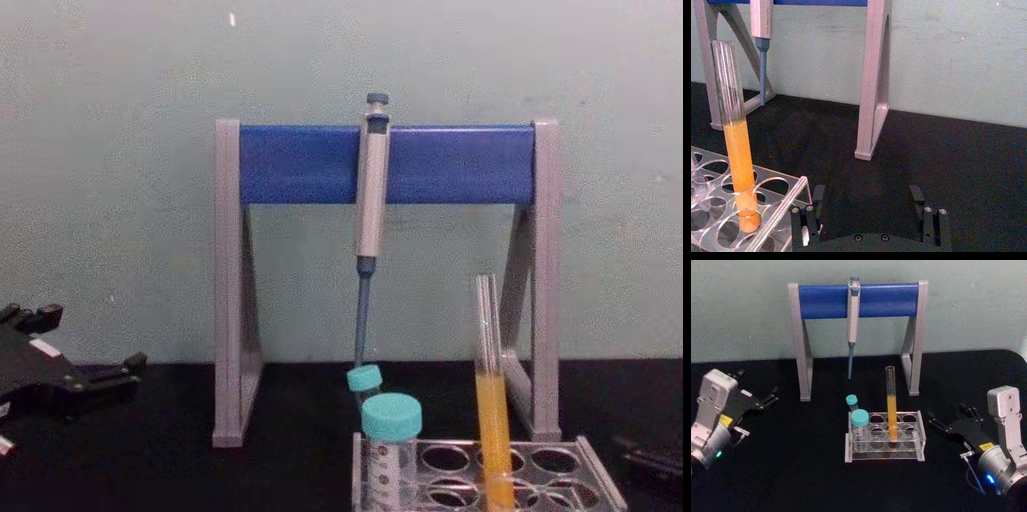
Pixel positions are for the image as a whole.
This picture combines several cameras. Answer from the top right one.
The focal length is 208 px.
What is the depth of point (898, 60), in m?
0.40
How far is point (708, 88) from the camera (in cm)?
35.7
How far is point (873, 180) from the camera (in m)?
0.28
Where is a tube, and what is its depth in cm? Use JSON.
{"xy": [737, 152], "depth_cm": 18.2}
